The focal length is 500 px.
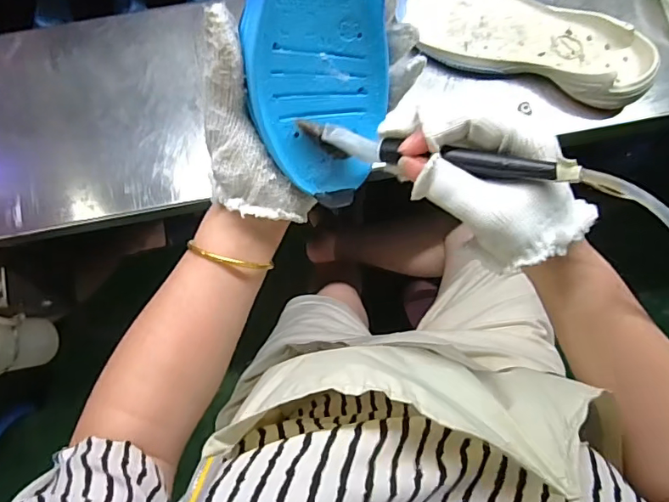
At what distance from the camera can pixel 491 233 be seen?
0.275 m

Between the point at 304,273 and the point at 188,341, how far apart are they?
67.6 cm

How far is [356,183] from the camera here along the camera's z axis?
1.126ft

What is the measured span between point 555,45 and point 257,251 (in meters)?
0.433

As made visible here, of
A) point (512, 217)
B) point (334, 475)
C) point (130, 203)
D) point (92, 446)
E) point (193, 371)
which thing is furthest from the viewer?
point (130, 203)

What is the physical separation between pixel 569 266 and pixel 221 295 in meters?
0.222

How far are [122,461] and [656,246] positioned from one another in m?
1.221

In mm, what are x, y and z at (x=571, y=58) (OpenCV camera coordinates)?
(266, -214, 553)

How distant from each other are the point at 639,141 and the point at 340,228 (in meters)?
0.628

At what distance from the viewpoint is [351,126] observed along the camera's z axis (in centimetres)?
33.3

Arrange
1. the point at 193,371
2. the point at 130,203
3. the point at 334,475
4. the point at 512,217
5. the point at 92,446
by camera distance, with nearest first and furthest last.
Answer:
1. the point at 334,475
2. the point at 512,217
3. the point at 92,446
4. the point at 193,371
5. the point at 130,203

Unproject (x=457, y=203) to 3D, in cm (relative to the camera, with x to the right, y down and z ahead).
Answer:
(6.8, -2.6, 27.5)

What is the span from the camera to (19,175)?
582 millimetres

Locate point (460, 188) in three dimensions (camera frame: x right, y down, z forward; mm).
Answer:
(70, -34, 274)

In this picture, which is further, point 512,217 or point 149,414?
point 149,414

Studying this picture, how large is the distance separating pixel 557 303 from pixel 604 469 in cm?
9.5

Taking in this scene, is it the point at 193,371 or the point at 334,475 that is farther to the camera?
the point at 193,371

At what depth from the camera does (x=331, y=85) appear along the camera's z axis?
318mm

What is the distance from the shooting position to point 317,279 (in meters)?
0.980

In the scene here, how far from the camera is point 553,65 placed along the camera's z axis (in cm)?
55.0

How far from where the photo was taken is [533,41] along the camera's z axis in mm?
558

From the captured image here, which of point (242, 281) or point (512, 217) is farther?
point (242, 281)

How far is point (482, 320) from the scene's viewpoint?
0.594 meters
